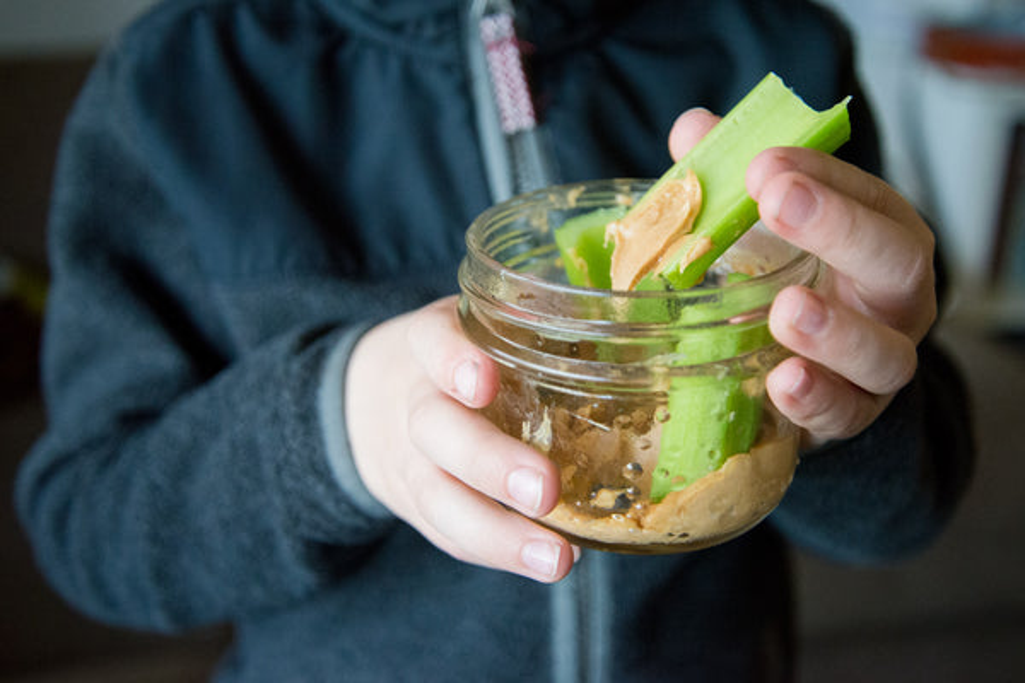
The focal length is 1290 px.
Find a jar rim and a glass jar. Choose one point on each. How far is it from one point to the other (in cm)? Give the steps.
Jar rim: pixel (600, 297), depth ≈ 26.8 cm
Glass jar: pixel (634, 378), depth ≈ 27.4 cm
Difference across the image ≈ 1.8 cm
Depth difference = 27.4 − 26.8 = 0.6 cm
Straight-line distance = √(difference across the image² + depth difference²) = √(1.8² + 0.6²) = 1.9 cm
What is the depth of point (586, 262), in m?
0.30
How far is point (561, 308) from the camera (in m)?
0.27
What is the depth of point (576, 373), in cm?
27.7
